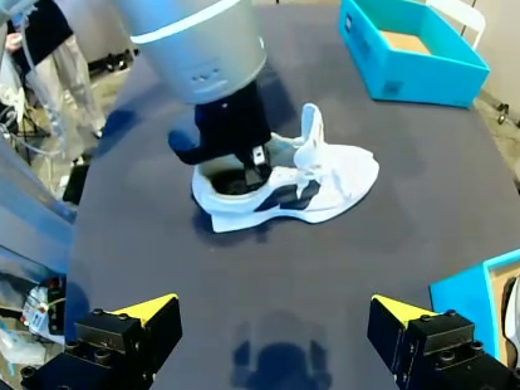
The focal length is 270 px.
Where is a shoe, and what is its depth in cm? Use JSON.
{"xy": [318, 180], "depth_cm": 36.8}
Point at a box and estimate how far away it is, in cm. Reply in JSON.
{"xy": [411, 57], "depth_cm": 42.0}
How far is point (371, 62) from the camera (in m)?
0.506
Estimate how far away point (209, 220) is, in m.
0.423
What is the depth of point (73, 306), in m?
0.354
